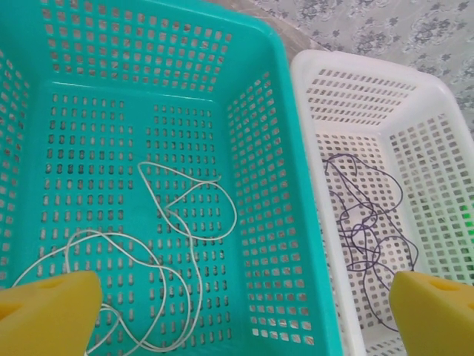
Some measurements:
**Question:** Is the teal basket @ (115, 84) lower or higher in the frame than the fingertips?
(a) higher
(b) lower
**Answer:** (a) higher

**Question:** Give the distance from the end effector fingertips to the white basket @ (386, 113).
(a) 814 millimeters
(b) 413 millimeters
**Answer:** (b) 413 millimeters

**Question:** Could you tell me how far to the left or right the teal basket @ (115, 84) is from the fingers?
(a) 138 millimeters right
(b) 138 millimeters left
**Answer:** (b) 138 millimeters left

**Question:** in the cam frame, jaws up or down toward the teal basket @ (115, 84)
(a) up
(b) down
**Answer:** (a) up

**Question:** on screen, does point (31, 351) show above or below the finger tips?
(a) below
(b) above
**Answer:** (a) below

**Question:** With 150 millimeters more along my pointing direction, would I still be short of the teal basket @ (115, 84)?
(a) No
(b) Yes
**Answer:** (b) Yes

